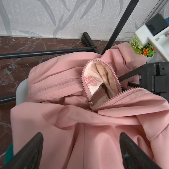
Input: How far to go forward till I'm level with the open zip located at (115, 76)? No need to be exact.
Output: roughly 0.12 m
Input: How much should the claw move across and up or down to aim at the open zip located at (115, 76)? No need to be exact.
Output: right by 0.07 m, up by 0.01 m
